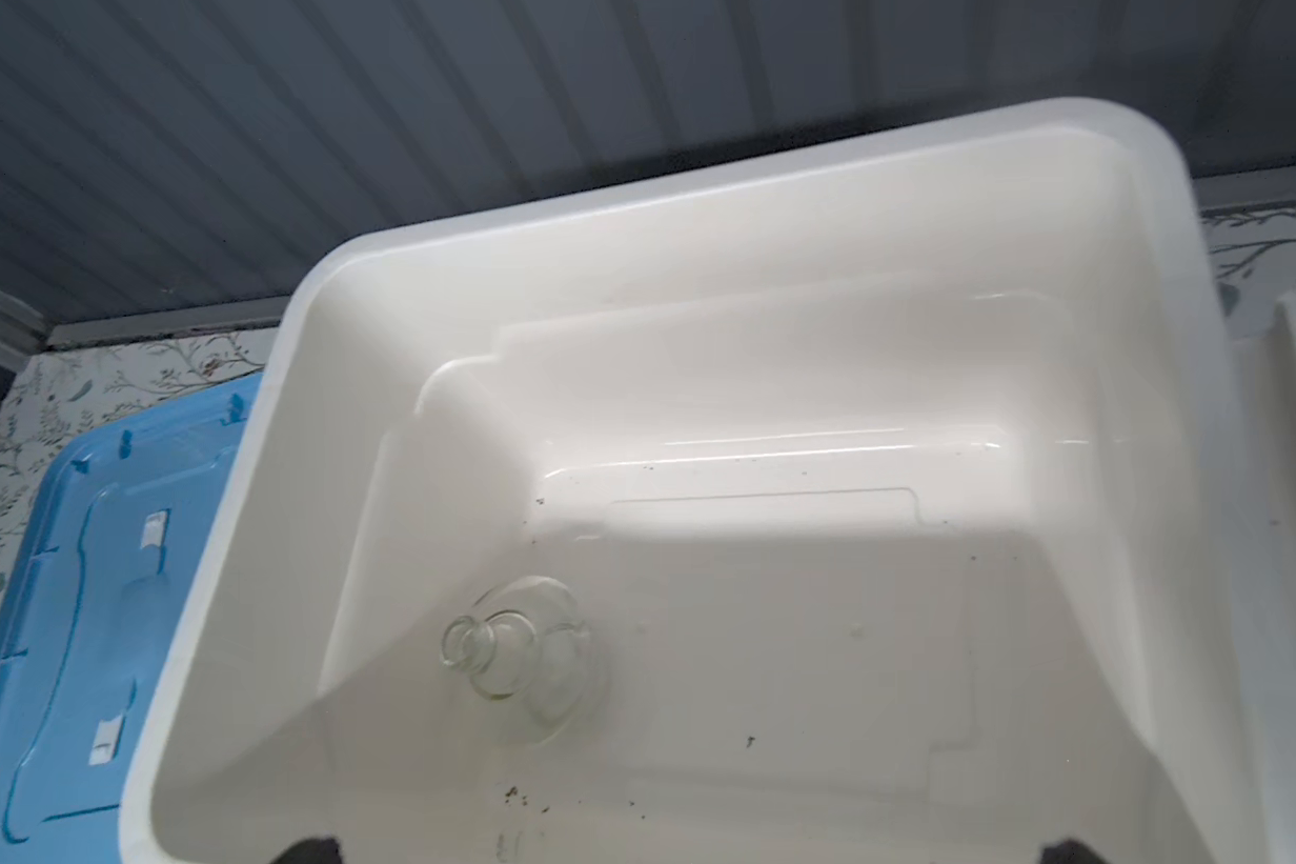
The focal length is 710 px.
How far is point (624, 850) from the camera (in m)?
0.34
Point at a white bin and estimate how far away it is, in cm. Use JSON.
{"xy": [809, 244], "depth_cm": 27.0}
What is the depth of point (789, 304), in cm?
30.0
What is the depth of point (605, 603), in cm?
39.2
